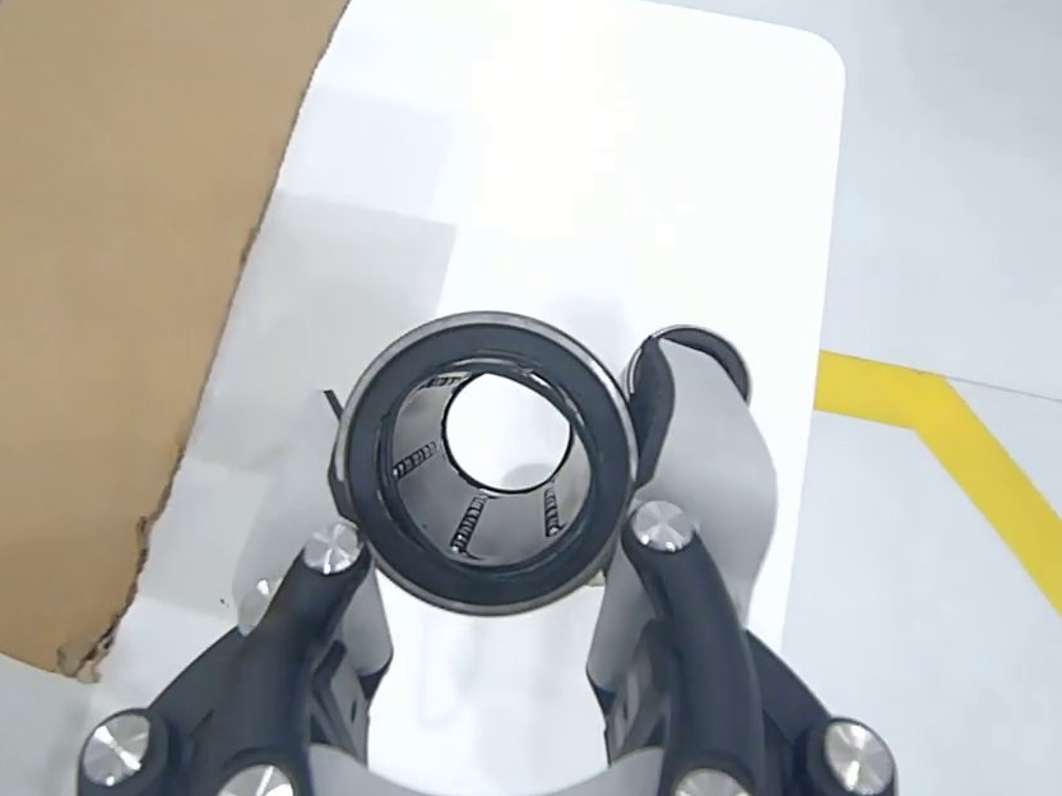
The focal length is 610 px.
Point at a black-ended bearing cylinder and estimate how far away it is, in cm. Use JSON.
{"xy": [473, 547], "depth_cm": 10.7}
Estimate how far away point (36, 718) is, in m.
0.289
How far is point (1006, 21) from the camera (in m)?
1.099
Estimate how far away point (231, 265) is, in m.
0.163
